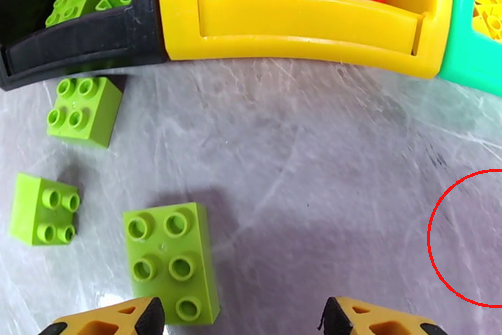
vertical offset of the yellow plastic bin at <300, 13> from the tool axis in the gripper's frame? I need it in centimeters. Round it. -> up: 10 cm
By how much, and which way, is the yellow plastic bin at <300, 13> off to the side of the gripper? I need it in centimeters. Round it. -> right: 2 cm
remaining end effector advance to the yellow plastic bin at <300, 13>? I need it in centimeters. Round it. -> 5 cm
